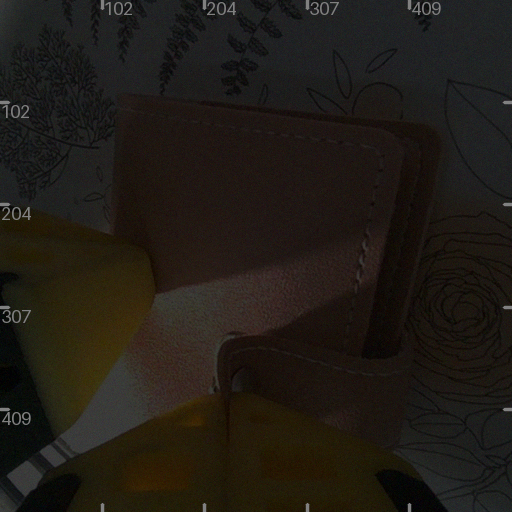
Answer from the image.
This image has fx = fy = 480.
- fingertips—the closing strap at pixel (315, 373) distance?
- Right now, the closing strap at pixel (315, 373) is 2 centimeters from the gripper tips.
